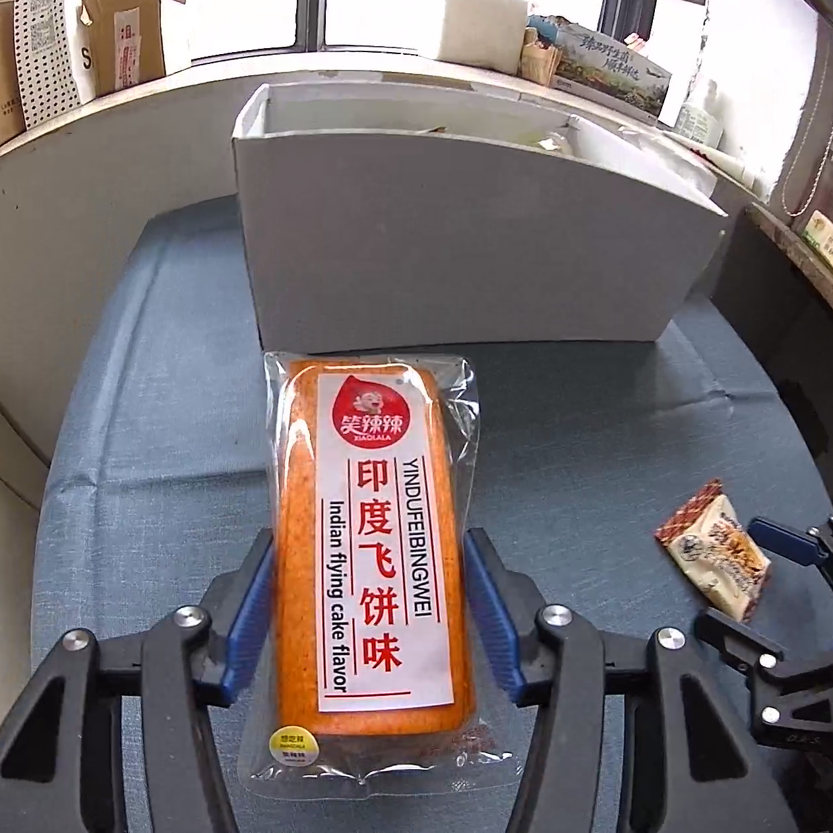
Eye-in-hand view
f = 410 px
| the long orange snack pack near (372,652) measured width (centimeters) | 5.3 |
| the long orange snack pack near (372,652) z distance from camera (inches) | 3.8 |
